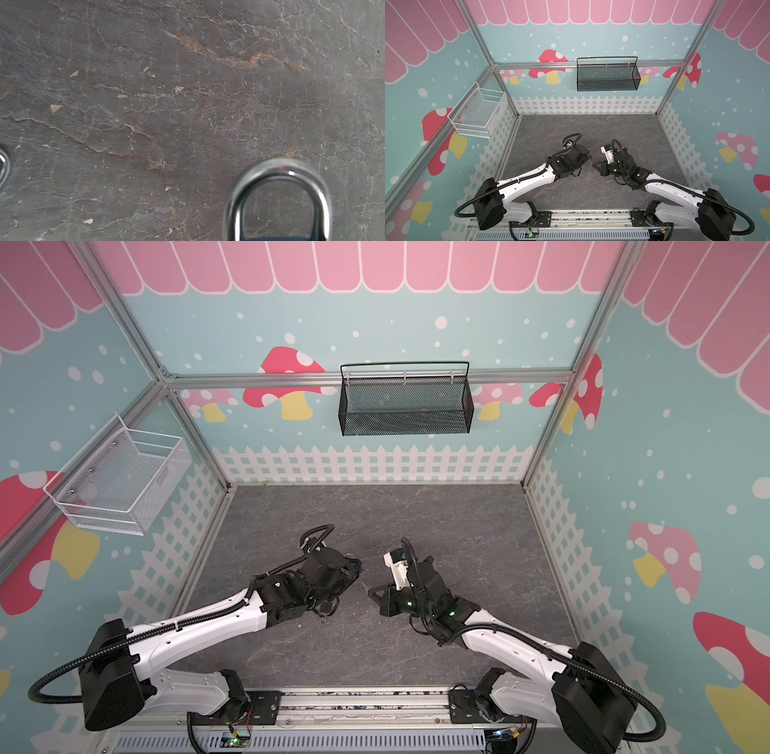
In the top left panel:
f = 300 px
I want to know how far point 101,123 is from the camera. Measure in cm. 24 cm
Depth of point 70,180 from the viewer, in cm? 23 cm
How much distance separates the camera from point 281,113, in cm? 33 cm
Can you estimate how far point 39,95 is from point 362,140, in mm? 411 mm
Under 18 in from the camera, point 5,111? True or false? True
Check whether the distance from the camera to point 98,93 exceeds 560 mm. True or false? False
